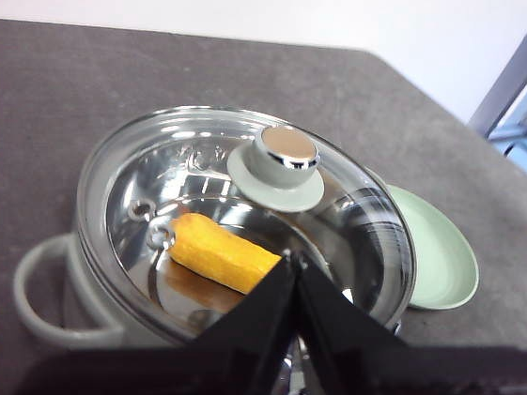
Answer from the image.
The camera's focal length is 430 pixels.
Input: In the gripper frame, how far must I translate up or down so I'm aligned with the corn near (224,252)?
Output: down by 87 mm
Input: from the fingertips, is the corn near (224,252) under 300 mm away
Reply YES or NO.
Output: YES
